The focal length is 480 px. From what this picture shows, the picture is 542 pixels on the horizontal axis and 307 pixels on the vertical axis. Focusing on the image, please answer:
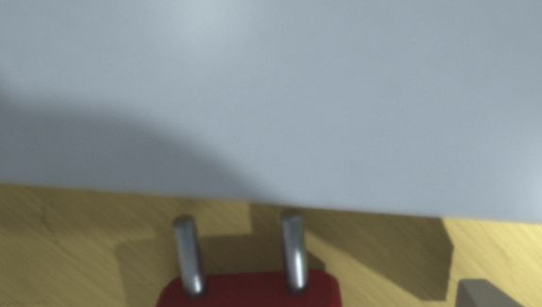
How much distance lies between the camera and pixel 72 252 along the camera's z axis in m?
0.099

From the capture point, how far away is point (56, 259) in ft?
0.328

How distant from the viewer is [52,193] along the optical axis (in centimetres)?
9.4

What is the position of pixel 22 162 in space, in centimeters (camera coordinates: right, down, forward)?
(-2.1, 0.1, 4.0)

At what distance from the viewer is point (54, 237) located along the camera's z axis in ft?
0.321

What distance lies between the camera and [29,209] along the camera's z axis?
0.313ft

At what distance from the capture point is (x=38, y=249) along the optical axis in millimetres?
99

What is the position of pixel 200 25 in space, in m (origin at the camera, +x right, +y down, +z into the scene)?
(-0.005, -0.009, 0.035)

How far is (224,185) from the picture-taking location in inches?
1.59

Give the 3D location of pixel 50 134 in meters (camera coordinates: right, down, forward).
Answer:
(-0.018, -0.002, 0.039)

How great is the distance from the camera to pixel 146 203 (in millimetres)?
94

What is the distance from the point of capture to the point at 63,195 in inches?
3.70
